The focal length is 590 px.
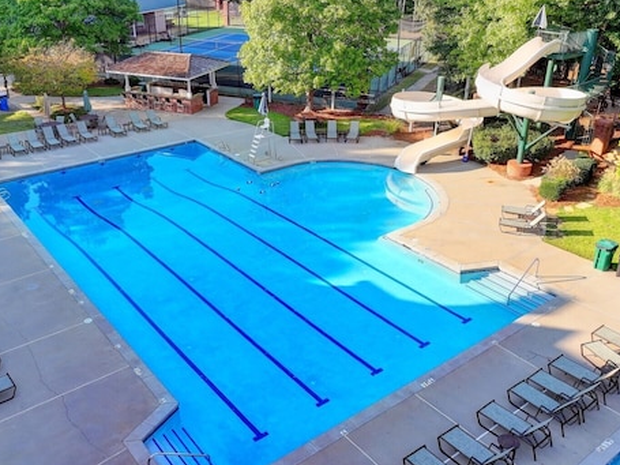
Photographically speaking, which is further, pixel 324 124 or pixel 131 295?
pixel 324 124

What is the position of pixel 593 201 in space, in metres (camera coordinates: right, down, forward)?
(9.56, -1.06, 20.36)

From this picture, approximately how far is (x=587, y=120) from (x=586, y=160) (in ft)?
22.8

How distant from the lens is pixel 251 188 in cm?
2279

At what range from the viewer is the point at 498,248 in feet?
57.8

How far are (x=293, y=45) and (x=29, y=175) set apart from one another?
12744mm

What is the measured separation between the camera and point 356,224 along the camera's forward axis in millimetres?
20264

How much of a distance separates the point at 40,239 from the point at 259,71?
1342cm

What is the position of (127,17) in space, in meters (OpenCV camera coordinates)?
(-11.18, -13.18, 35.51)

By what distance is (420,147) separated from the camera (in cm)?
2398

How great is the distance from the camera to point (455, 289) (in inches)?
642

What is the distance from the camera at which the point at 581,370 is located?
12.4m

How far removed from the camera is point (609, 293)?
1559 centimetres

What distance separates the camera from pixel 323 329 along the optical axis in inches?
586

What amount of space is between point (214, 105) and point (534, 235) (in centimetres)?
2001

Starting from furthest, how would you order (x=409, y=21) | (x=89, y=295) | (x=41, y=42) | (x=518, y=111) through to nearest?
(x=409, y=21), (x=41, y=42), (x=518, y=111), (x=89, y=295)

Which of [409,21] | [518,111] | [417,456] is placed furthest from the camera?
[409,21]

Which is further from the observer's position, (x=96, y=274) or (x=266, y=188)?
(x=266, y=188)

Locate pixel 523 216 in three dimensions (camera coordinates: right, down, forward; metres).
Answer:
(6.72, -0.52, 18.86)

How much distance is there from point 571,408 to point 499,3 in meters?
18.4

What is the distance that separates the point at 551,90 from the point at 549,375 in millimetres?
13663

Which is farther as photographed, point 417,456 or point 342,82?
point 342,82

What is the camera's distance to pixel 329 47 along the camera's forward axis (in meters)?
27.2
